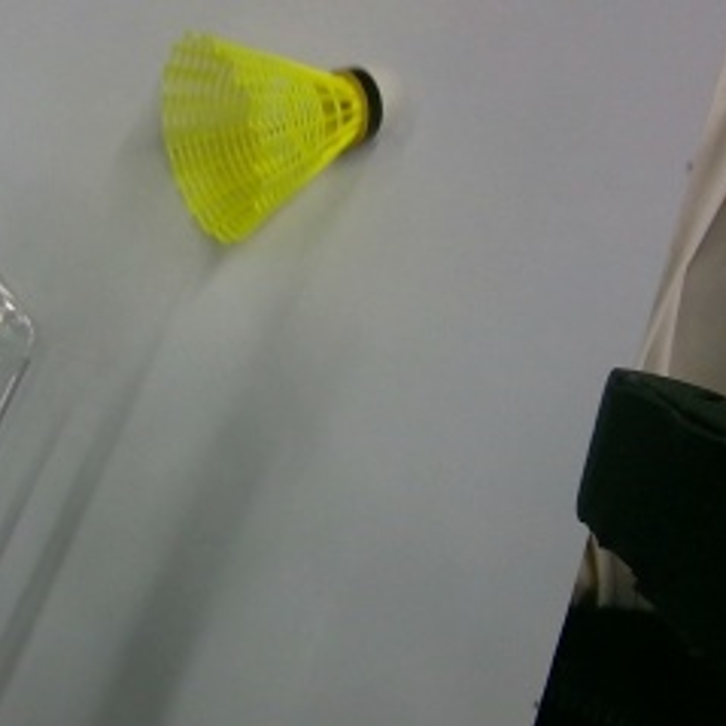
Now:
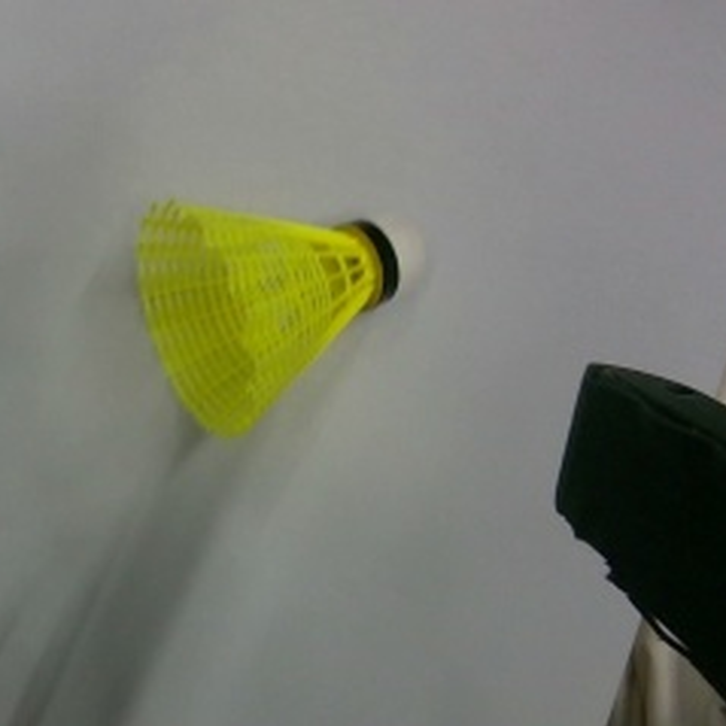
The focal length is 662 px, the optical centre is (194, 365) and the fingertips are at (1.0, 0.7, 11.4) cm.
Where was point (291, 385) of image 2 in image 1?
[290, 207]
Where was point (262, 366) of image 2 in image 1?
[266, 186]
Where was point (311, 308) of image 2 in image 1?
[309, 142]
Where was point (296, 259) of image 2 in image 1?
[301, 99]
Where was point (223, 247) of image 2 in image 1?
[238, 81]
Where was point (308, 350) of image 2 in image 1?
[303, 175]
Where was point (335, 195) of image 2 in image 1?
[340, 50]
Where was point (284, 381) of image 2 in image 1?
[282, 200]
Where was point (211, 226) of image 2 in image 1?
[230, 58]
